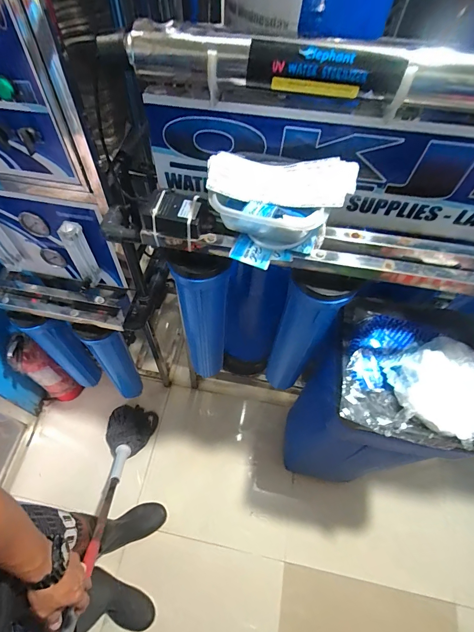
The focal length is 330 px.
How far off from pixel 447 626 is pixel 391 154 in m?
1.432

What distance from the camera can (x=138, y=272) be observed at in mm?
948

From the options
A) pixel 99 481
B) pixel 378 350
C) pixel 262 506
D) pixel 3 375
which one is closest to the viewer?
pixel 378 350

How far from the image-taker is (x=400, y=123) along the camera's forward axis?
0.492 m

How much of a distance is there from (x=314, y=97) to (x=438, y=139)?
180mm

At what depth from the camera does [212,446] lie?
4.360 feet

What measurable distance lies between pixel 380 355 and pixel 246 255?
0.378 metres

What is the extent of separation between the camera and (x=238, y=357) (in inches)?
48.53

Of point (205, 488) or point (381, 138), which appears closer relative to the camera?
point (381, 138)

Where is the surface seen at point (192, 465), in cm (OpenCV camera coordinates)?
(-18.2, 61.7, 127.1)

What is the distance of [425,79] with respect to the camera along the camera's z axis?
17.49 inches

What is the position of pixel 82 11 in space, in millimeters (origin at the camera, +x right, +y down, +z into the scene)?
(-555, -1066, 1249)

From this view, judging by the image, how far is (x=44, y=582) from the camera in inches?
16.72

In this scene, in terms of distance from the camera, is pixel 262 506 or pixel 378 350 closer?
pixel 378 350

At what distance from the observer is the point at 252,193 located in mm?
537

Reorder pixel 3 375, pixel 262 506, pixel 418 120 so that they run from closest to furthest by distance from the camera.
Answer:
1. pixel 418 120
2. pixel 3 375
3. pixel 262 506

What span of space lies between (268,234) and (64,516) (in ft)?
2.463

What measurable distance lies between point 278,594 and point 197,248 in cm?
122.4

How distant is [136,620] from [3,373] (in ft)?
3.198

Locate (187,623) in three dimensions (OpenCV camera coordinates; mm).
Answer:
(-172, 1069, 1018)

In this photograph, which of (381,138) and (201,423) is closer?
(381,138)

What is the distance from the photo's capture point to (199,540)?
1154 millimetres

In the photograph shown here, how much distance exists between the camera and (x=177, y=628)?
1005 mm
